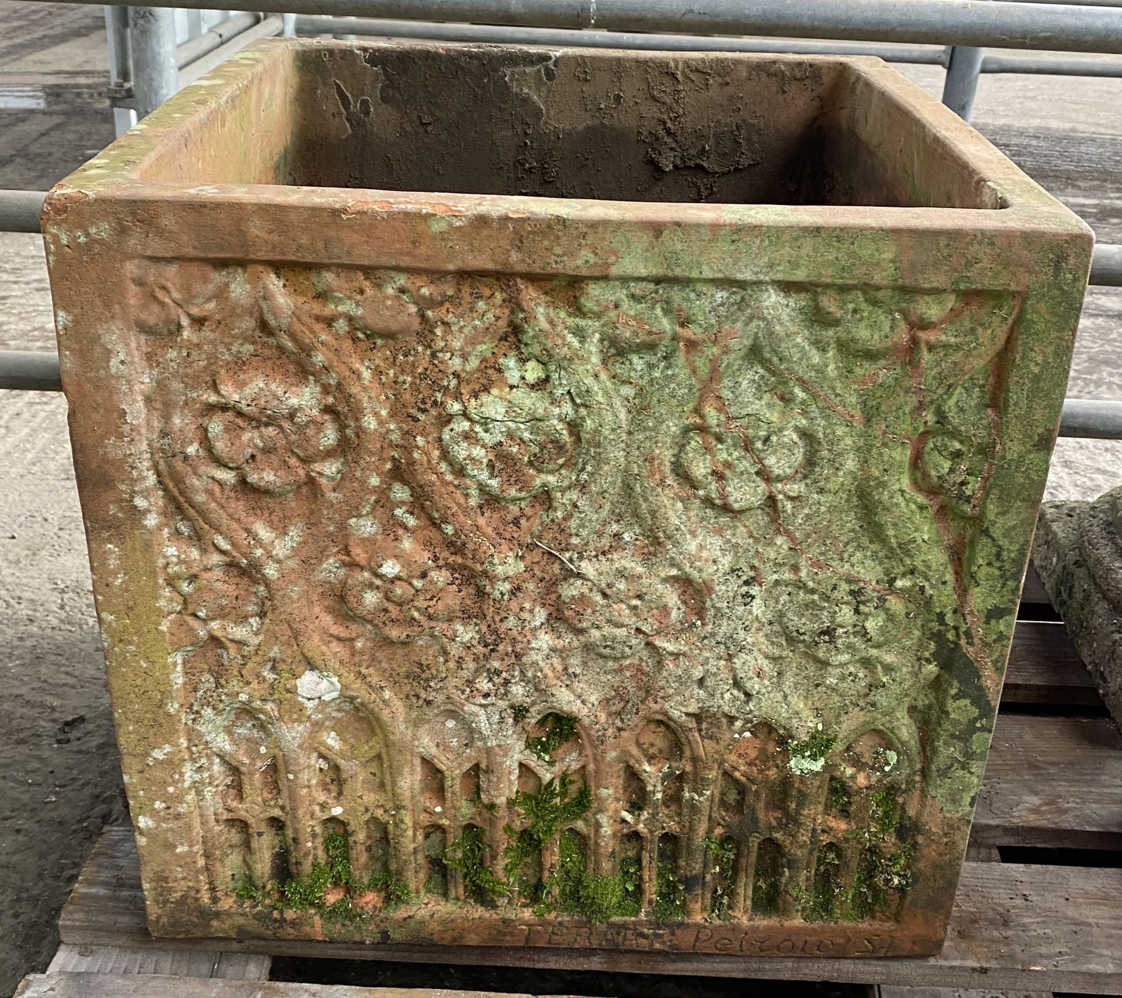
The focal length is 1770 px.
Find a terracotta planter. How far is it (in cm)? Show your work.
Pixel: (562, 489)
Edge pixels: (75, 458), (1034, 520)
Size in pixels = sqrt((1034 - 75)**2 + (520 - 458)**2) = 961 px
Real size ~ 46.0 cm
Distance = focal length * real size / size in pixels = 1770 * 46.0 / 961 = 84.7 cm
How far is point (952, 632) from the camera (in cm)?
85.1
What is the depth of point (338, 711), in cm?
87.3
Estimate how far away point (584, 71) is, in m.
1.124
